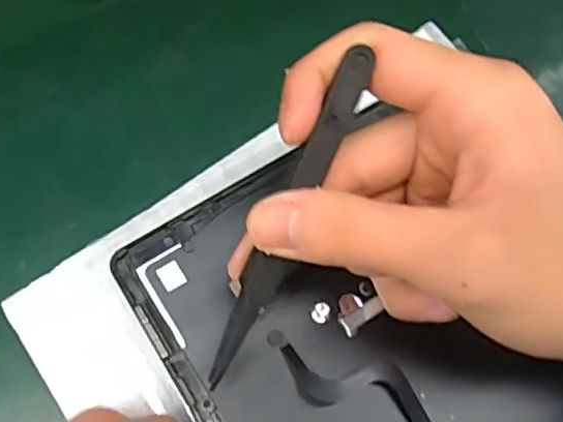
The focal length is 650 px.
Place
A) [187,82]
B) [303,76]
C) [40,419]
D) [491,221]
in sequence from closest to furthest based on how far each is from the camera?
[491,221]
[303,76]
[40,419]
[187,82]

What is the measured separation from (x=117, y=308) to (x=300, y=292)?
0.07 metres

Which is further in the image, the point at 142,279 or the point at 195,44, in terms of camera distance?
the point at 195,44

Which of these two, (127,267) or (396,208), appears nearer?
(396,208)

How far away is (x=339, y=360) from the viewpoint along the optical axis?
0.23 metres

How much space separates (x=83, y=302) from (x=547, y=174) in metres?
0.16

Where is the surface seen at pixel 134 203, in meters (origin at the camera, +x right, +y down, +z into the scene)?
(-0.057, -0.003, 0.247)

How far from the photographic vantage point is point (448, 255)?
17.0cm

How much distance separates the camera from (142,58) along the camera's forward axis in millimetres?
266

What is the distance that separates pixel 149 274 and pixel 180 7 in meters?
0.12

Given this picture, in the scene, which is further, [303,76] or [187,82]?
[187,82]

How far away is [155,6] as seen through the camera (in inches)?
10.92

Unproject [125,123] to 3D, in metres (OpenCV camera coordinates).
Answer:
(-0.061, -0.035, 0.253)

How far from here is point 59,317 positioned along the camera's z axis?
0.23m

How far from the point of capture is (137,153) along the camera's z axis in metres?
0.25

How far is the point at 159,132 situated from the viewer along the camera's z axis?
255 millimetres

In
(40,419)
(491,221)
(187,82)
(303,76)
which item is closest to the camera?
(491,221)

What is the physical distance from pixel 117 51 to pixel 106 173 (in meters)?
0.06

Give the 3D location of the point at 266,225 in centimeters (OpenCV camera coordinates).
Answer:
(-0.4, 0.4, 18.3)

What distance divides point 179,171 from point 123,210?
2.6cm

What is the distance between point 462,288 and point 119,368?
12.3 cm

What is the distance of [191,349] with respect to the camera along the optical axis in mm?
229

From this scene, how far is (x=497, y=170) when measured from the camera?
0.17 m
